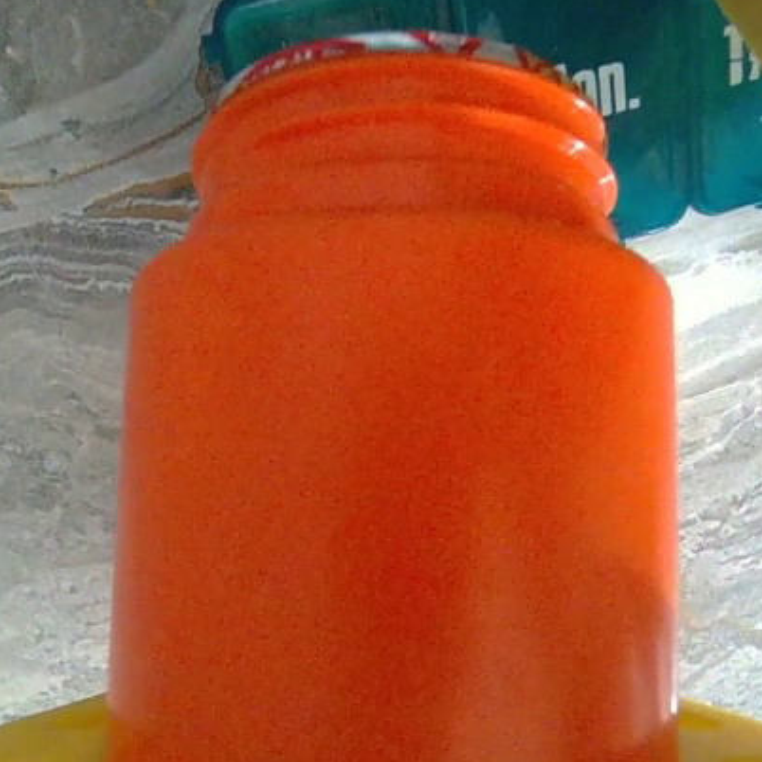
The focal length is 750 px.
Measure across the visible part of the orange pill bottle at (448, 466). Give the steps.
True span ≈ 5.0 cm
Endpoints: (122, 466), (675, 466)
Apparent span = 675 - 122 = 553 px
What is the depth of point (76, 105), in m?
0.102
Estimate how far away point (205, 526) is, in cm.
5.8
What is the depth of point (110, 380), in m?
0.119
